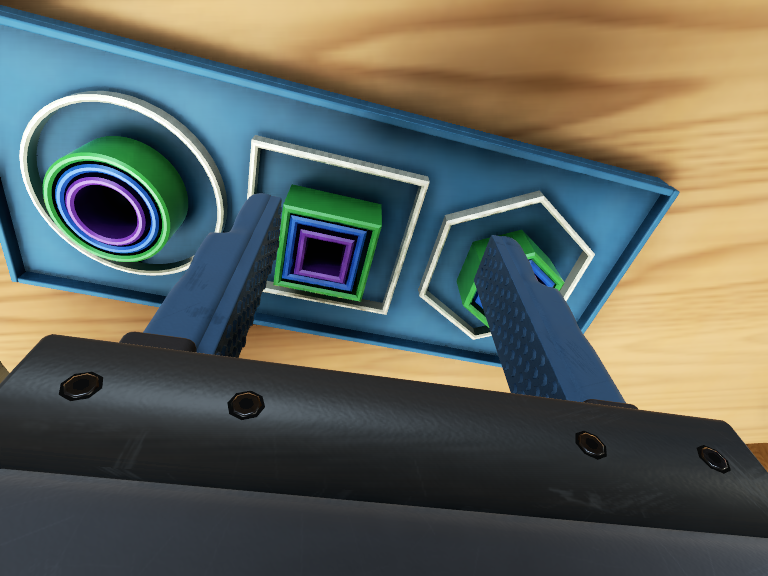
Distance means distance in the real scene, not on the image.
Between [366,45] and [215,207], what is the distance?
0.11m

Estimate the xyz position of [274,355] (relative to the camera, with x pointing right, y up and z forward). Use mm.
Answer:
(-76, -47, 302)

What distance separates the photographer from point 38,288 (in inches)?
10.49

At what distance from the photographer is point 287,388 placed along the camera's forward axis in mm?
62

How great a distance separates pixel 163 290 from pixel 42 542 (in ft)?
0.77

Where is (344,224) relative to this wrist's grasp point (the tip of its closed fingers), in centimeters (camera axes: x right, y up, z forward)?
(-1.9, 1.3, 5.2)

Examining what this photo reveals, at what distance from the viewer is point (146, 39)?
19.1cm

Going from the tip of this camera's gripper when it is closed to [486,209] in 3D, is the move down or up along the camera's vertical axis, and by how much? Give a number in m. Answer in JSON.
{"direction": "up", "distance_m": 0.024}

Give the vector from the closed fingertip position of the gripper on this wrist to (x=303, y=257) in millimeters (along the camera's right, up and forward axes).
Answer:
(-40, -1, 62)

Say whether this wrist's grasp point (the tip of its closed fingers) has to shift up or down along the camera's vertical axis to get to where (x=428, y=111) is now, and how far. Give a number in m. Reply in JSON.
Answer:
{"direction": "up", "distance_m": 0.069}

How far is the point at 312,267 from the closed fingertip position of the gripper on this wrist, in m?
0.08

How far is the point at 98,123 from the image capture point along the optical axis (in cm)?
20.0

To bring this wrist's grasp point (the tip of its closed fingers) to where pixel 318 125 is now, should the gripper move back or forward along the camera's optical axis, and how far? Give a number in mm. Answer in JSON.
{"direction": "forward", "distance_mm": 50}

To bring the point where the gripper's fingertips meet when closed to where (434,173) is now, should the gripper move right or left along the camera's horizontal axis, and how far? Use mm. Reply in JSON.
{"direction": "right", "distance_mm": 25}

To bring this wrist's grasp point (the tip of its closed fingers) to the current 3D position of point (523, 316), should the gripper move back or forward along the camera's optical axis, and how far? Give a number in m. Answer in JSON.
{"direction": "back", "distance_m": 0.036}

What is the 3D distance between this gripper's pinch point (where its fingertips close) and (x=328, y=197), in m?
0.07

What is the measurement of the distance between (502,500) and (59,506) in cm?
4.9

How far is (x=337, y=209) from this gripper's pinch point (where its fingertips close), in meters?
0.06

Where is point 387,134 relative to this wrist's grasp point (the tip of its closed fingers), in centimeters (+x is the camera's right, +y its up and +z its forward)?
(0.2, 5.6, 5.3)

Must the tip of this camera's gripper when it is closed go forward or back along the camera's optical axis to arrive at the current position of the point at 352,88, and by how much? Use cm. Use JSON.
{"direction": "forward", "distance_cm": 5.2}
